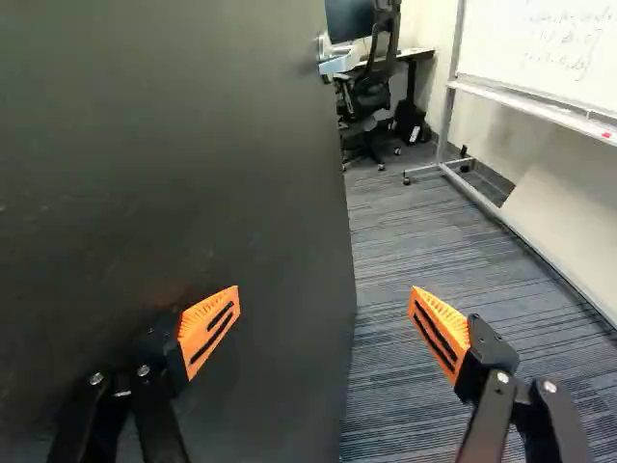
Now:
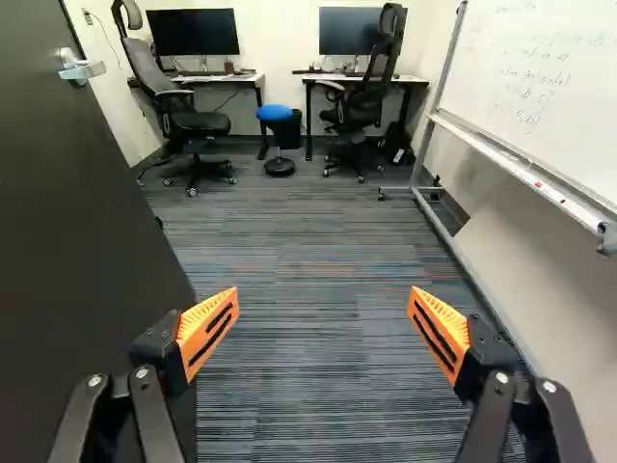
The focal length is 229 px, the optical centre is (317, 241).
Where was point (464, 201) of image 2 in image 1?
[501, 167]
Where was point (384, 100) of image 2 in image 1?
[390, 80]
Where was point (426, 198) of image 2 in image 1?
[457, 172]
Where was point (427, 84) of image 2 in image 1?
[433, 52]
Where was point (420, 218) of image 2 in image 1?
[456, 195]
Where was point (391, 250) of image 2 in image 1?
[433, 235]
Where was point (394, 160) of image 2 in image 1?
[411, 140]
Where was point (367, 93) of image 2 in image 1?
[373, 76]
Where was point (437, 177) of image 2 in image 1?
[463, 147]
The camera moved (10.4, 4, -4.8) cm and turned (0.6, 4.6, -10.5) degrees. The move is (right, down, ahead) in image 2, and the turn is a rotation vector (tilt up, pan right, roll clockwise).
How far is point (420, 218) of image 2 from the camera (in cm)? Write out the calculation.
Match in image 1: (456, 195)
Lens distortion: small
Without the rotation = (456, 195) rotated by (-0.6, -4.6, 10.5) degrees = (437, 223)
Shift in x = 437 − 420 = 17 px
Pixels from centre = 437 − 317 = 120 px
Depth = (focal length × move right − pixels from centre × move ahead) / shift = (229 × 10.4 − 120 × (-4.8)) / 17 = (2381.6 − (-576)) / 17 = 2957.6 / 17 = 174.0 cm
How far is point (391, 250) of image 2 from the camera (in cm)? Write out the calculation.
Match in image 1: (433, 235)
Lens distortion: small
Without the rotation = (433, 235) rotated by (-0.6, -4.6, 10.5) degrees = (410, 256)
Shift in x = 410 − 391 = 19 px
Pixels from centre = 410 − 317 = 93 px
Depth = (focal length × move right − pixels from centre × move ahead) / shift = (229 × 10.4 − 93 × (-4.8)) / 19 = (2381.6 − (-446.4)) / 19 = 2828 / 19 = 148.8 cm
